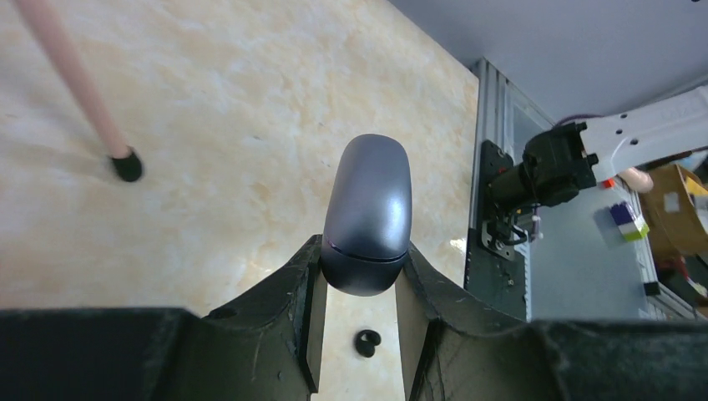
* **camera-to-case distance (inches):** 4.2
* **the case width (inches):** 1.0
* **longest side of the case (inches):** 2.1
